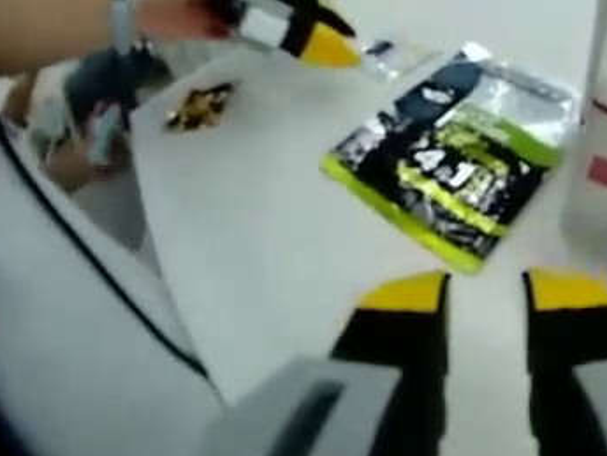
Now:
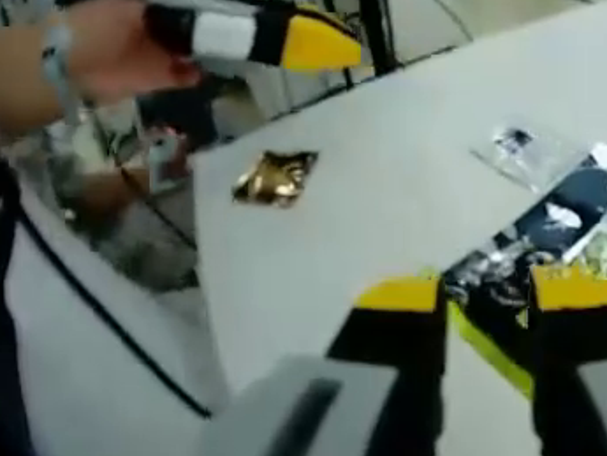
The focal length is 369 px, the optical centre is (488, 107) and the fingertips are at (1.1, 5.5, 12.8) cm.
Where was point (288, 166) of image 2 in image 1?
[208, 98]
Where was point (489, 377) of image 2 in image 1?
[373, 221]
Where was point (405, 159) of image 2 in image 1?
[305, 74]
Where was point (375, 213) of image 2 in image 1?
[281, 118]
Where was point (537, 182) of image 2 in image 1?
[415, 74]
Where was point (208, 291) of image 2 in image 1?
[147, 214]
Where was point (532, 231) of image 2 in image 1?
[410, 109]
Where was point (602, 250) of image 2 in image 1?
[468, 117]
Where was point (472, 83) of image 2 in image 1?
[363, 11]
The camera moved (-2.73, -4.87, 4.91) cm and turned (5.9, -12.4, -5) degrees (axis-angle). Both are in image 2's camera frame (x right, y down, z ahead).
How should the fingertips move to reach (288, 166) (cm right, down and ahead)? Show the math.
Same point in image 1: (208, 98)
Lens distortion: too large to triangulate
Depth ≈ 26.1 cm
Right of the camera ≈ -15.9 cm
Down from the camera ≈ 4.7 cm
From the fingertips = (right, down, depth) - fingertips = (-15.9, 4.7, 26.1) - (1.1, 5.5, 12.8) = (-17.0, -0.8, 13.3) cm
Would the fingertips close on that exact spot? no
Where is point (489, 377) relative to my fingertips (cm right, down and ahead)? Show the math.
Same point in image 1: (373, 221)
Lens distortion: too large to triangulate
Depth ≈ 14.0 cm
Right of the camera ≈ 0.1 cm
Down from the camera ≈ 12.7 cm
From the fingertips = (right, down, depth) - fingertips = (0.1, 12.7, 14.0) - (1.1, 5.5, 12.8) = (-1.0, 7.2, 1.2) cm
Would the fingertips close on that exact spot? no
